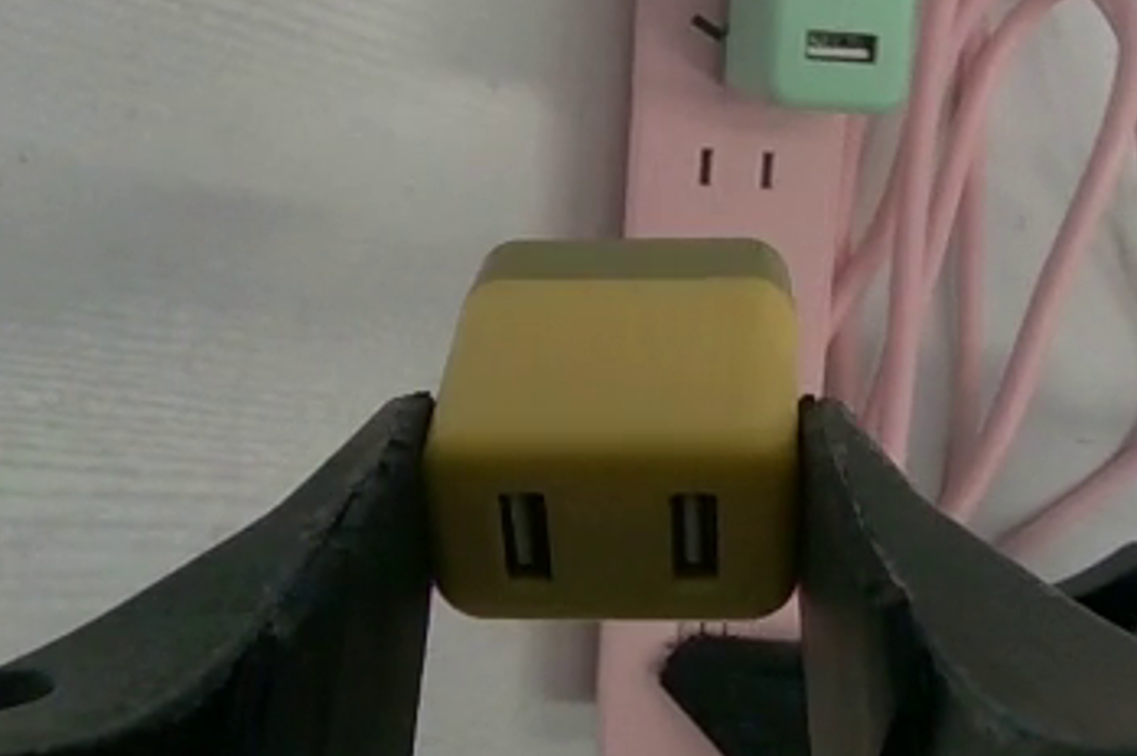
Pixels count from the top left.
- Were the two exactly the same model, which would appear tinier in this gripper's view, the pink socket strip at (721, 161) or the mustard-yellow USB plug?
- The pink socket strip.
- If someone wrongly assumed the mustard-yellow USB plug and the pink socket strip were equally far from the camera, would they overestimate or underestimate how big the pink socket strip is compared with the mustard-yellow USB plug?
- Underestimate.
- If y counts upward from the bottom of the image, does max(y of the mustard-yellow USB plug, y of the pink socket strip) equal the y of the mustard-yellow USB plug?
- No.
